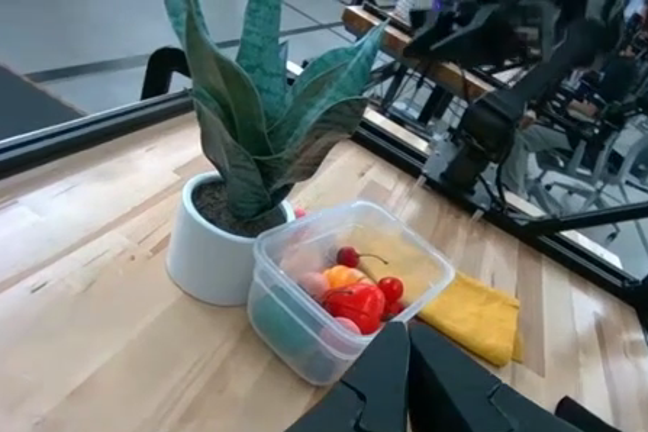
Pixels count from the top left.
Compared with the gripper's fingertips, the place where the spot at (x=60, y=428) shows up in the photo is lower.
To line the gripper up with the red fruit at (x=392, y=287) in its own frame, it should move 9 millimetres to the right and 121 millimetres down.
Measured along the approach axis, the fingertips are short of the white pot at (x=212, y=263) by 252 millimetres.
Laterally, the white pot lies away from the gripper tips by 136 millimetres to the left.
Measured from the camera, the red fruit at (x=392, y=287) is 456 millimetres away.
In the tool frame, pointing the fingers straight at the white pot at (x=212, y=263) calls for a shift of 136 millimetres to the left and 70 millimetres down.
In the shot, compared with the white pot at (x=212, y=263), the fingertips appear lower.
